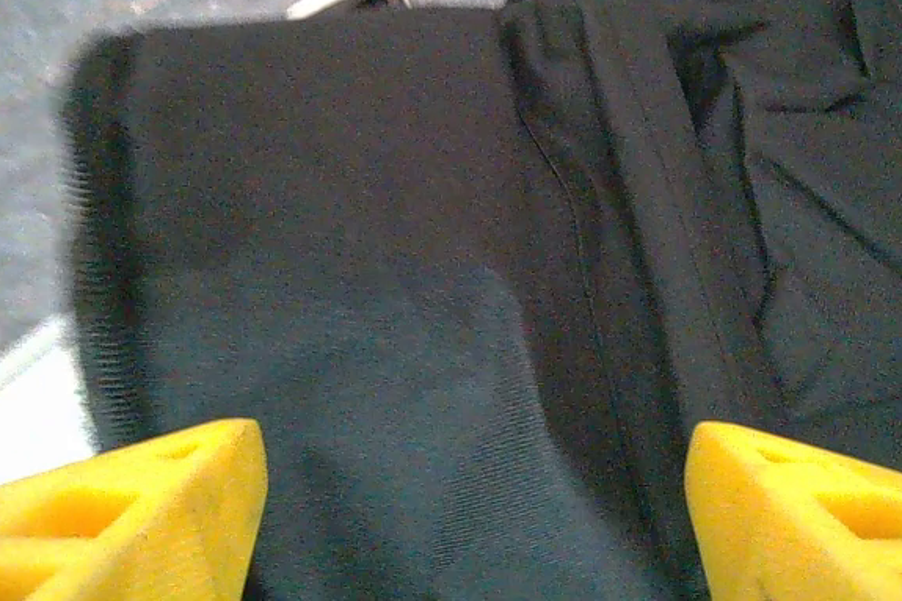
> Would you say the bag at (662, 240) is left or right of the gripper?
Right.
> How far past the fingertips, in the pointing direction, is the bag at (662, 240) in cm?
About 14.5 centimetres.
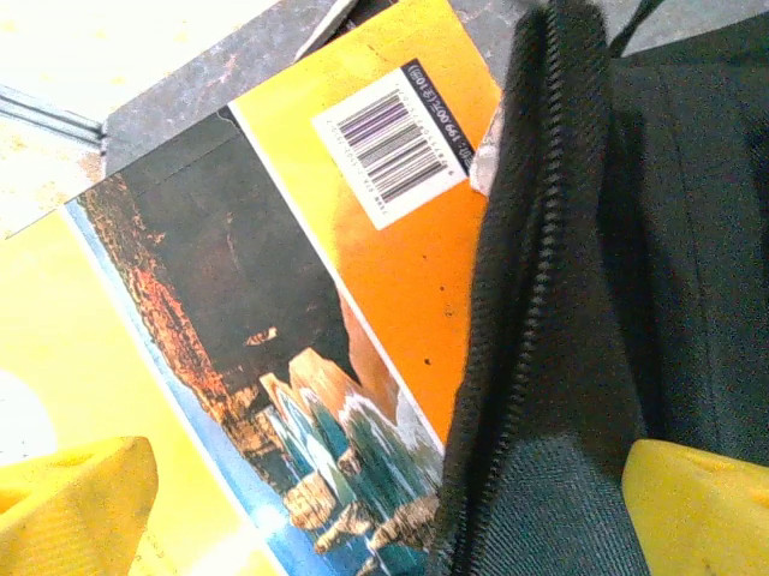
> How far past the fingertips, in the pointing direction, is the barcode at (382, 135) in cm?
About 5.8 centimetres.
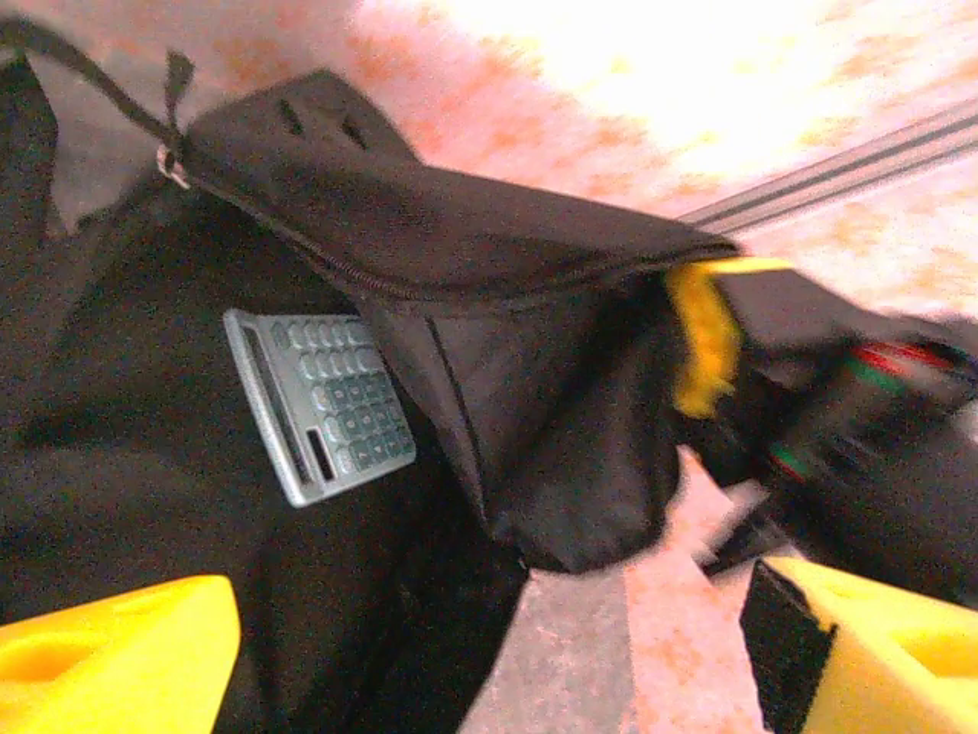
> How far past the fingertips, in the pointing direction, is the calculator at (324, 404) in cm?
About 23.6 centimetres.
